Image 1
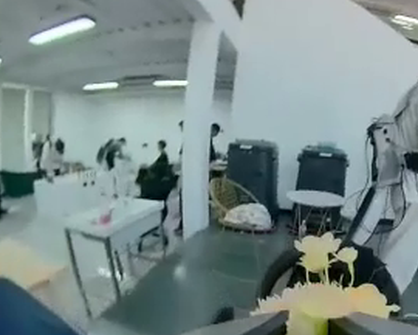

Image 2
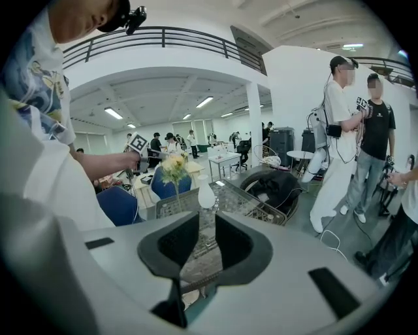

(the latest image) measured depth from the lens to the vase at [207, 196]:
0.5 m.
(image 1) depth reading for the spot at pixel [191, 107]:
2.6 m.
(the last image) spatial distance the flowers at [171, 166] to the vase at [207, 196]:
0.3 m.
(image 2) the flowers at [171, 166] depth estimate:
0.4 m.
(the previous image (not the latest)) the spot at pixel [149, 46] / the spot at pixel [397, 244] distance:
4.4 m.
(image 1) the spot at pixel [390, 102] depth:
2.5 m.
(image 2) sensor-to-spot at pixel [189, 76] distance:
1.9 m.
